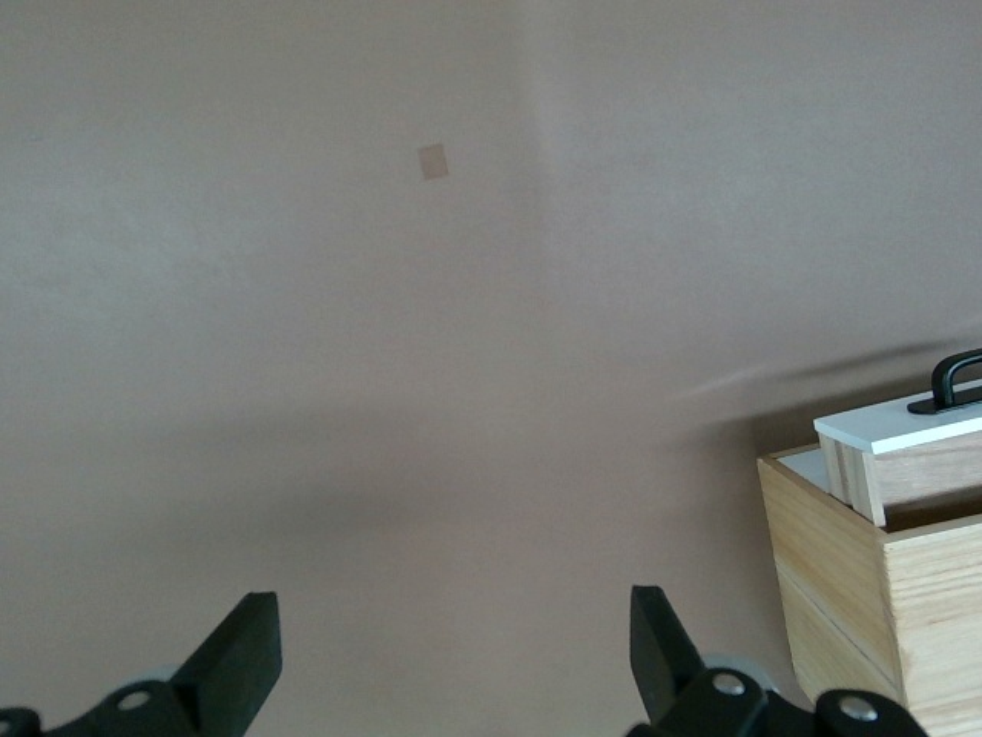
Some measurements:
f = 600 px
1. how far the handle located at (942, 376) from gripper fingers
It's 42.3 centimeters.
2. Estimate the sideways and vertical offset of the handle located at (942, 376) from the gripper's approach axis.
It's 33.0 centimeters right and 3.8 centimeters up.
